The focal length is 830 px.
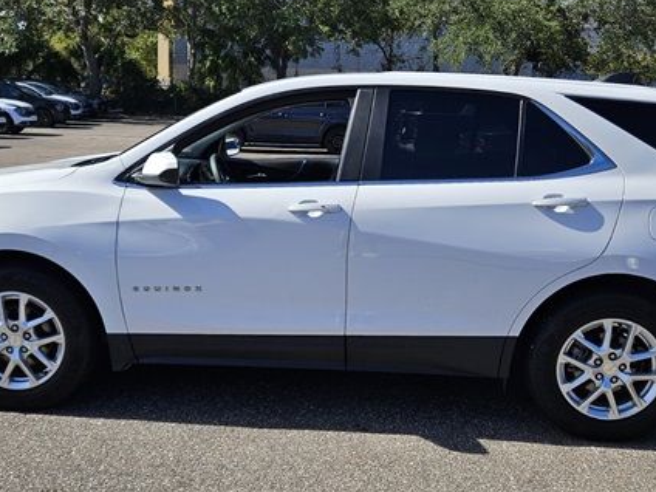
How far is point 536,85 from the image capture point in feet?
13.7

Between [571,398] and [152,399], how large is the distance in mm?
2178

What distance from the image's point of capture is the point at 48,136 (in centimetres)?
2463

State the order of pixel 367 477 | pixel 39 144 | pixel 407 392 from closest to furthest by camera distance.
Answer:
pixel 367 477 < pixel 407 392 < pixel 39 144

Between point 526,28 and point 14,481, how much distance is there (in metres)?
32.1

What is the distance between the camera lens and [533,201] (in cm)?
390

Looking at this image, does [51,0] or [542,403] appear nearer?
[542,403]

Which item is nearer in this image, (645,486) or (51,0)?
(645,486)

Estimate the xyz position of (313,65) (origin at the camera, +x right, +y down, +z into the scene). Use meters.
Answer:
(-0.86, -10.59, 48.64)

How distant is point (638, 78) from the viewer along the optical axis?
487 cm

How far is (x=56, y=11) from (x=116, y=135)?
12508 millimetres

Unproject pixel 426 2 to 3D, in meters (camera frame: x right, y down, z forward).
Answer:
(4.10, -10.18, 34.66)

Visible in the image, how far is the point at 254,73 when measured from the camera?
41.2 m

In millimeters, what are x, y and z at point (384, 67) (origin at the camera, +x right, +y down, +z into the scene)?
(2905, -9195, 42646)

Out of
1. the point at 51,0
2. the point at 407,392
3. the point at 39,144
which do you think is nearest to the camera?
the point at 407,392

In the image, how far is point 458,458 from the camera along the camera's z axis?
152 inches

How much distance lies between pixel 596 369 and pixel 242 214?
1.86m

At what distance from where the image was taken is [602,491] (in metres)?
3.60

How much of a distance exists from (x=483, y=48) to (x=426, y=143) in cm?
3044

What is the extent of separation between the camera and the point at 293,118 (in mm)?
5472

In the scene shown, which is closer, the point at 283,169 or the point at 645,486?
the point at 645,486

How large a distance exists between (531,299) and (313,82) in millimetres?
1521

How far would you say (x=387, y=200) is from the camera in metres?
3.96
